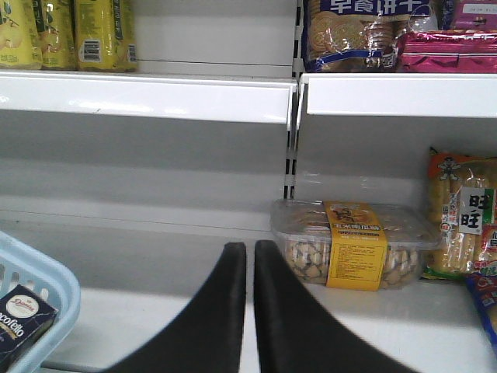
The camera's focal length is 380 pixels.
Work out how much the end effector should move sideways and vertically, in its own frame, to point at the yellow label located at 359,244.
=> It's 156 mm right and 205 mm down in the gripper's frame.
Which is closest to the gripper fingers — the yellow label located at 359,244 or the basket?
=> It would be the basket.
